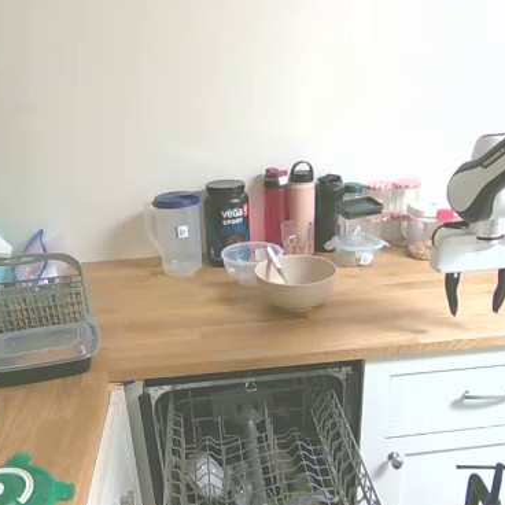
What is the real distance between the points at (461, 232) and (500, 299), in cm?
16.9
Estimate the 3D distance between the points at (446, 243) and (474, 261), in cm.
7.0
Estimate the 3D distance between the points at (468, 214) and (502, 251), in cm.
20.5
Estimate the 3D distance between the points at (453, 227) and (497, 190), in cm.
19.2
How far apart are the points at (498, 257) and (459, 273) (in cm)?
7.7
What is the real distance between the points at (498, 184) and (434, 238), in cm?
21.6
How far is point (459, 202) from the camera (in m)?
0.881
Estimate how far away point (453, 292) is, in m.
1.055
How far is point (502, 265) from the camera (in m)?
1.034
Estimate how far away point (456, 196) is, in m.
0.884
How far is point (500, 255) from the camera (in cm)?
102.7
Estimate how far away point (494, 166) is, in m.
0.814
